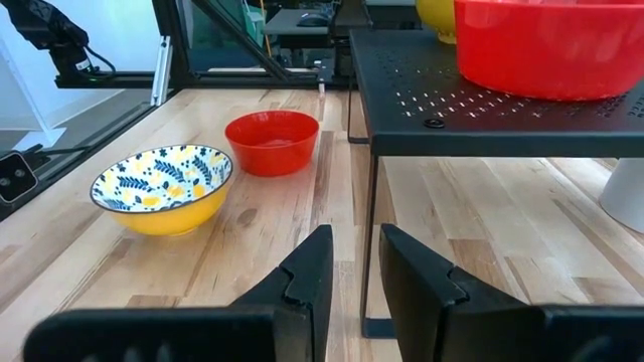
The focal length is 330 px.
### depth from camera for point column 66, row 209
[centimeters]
35.4 centimeters.

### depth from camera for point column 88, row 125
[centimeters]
54.0 centimeters.

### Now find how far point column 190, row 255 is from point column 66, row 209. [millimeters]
177 millimeters.

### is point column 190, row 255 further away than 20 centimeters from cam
Yes.

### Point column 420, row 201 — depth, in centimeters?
35.9 centimeters.

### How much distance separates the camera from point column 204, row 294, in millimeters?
258 millimeters.

